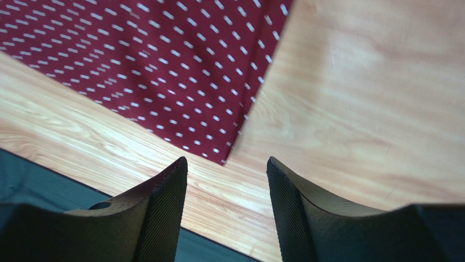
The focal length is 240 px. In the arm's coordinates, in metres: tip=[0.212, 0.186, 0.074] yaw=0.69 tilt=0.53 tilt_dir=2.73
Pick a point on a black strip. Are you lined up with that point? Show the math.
Black strip: pixel (32, 185)
Going straight down, the gripper lands at: (247, 122)
Error right in the picture ≈ -0.306 m
Error up in the picture ≈ -0.125 m
Picture right, in the arm's axes = (cos(yaw), sin(yaw)) = (cos(0.69), sin(0.69)) = (0.771, 0.637)
Picture up, in the arm's axes = (-sin(yaw), cos(yaw)) = (-0.637, 0.771)
Move = error right × picture right + error up × picture up = -0.306 × (0.771, 0.637) + (-0.125) × (-0.637, 0.771) = (-0.156, -0.291) m
Goal = tip + move = (0.212, 0.186) + (-0.156, -0.291) = (0.056, -0.105) m
Distance to move = √((-0.156)² + (-0.291)²) = 0.330 m
Lined up (within 0.02 m)? 0.330 ≥ 0.02, so no
